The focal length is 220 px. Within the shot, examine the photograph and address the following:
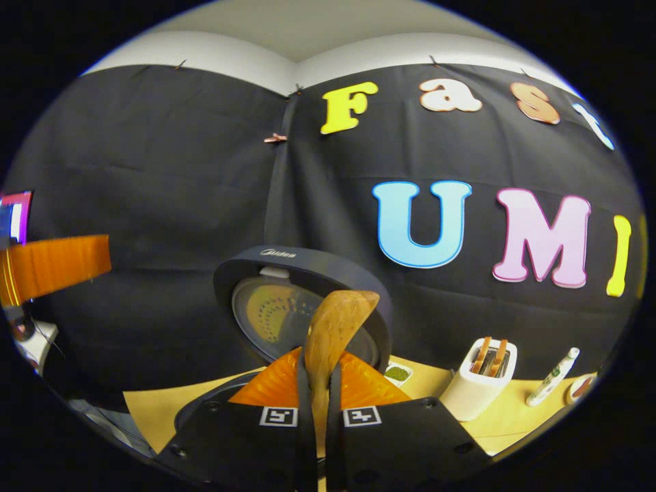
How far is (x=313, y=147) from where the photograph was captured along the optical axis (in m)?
0.841

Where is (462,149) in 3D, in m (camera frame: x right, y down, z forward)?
(0.457, -0.372, 0.572)

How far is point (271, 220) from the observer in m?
0.812

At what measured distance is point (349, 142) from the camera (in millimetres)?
786

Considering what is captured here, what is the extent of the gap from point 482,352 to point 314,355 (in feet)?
1.465

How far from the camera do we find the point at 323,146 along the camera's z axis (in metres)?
0.846

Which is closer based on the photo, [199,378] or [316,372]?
[316,372]

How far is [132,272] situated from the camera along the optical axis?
616mm

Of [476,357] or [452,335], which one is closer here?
[476,357]

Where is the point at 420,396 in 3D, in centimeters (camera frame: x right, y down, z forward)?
(24.4, 43.2, 39.6)

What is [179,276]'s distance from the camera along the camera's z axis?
30.17 inches

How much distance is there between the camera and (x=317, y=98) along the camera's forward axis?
2.723 ft

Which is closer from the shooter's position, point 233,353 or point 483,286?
point 483,286

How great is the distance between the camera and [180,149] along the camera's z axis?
27.39 inches

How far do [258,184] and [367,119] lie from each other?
1.758 feet

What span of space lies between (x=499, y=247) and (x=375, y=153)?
0.562 m

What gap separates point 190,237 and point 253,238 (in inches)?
11.35

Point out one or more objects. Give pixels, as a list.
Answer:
- raised lid (283, 287)
- white chopstick holder (481, 386)
- yellow table (153, 409)
- wooden spoon (336, 324)
- slim white tube (553, 383)
